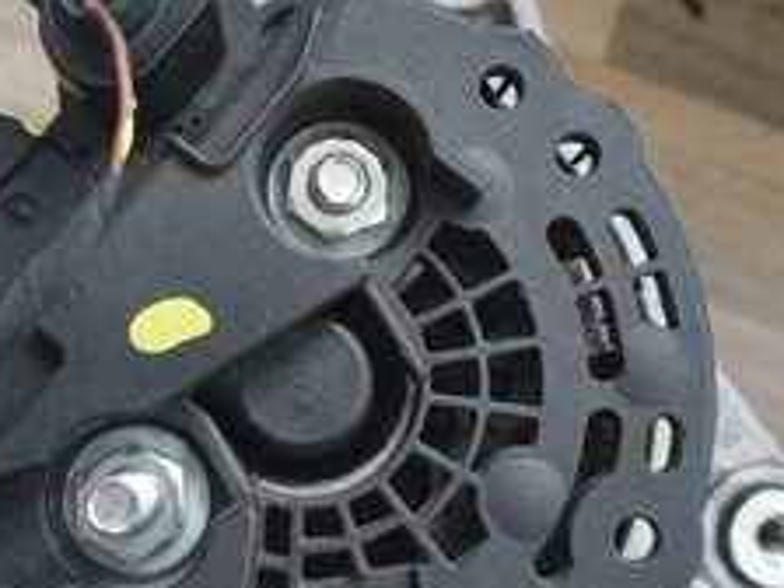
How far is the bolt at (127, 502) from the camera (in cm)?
14.3
